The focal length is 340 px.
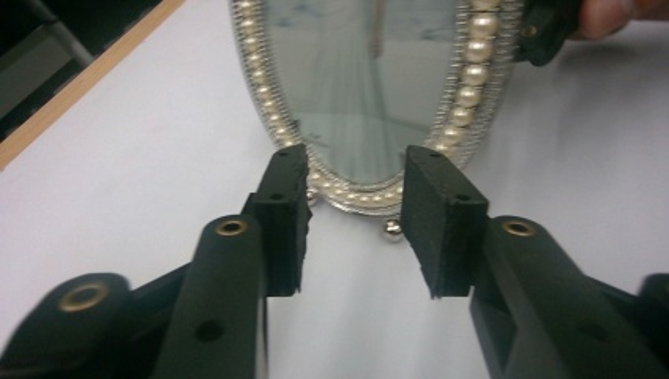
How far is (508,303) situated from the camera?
64 millimetres

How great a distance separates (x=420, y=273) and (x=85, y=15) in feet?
6.73

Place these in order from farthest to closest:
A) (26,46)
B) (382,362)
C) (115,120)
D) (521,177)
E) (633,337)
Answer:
(26,46) > (115,120) > (521,177) > (382,362) > (633,337)

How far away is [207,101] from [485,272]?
28.7 centimetres

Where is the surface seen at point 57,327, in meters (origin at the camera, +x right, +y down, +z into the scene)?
(-0.042, 0.021, 0.052)

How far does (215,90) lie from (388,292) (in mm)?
243

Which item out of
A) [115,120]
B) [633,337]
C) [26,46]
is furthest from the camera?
[26,46]

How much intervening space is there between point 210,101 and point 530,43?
253 millimetres

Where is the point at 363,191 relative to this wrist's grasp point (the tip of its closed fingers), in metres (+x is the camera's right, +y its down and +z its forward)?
(0.010, 0.006, 0.065)

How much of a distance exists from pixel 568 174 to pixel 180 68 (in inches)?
13.91

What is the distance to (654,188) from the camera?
0.544 feet

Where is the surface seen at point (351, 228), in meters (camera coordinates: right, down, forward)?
(0.009, 0.022, 0.193)

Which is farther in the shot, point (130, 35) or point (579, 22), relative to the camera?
point (130, 35)

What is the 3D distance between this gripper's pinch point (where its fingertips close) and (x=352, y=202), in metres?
0.07

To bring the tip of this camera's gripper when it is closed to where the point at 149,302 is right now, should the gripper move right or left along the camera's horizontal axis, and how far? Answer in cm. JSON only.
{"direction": "left", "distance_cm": 4.1}

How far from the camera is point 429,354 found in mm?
147

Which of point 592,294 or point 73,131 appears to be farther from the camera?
point 73,131

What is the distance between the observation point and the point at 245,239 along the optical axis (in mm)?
74

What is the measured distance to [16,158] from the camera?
0.33 metres

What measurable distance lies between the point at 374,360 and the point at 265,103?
0.457ft

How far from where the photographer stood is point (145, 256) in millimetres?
215

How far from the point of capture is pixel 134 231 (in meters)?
0.23

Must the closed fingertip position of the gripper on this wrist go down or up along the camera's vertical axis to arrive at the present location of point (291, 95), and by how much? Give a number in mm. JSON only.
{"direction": "up", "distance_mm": 46}

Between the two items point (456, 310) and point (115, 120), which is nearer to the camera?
point (456, 310)

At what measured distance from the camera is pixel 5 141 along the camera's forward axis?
15.47 inches

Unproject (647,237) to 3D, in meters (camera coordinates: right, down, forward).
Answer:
(0.142, 0.022, 0.154)

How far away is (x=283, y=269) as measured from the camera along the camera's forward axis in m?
0.09
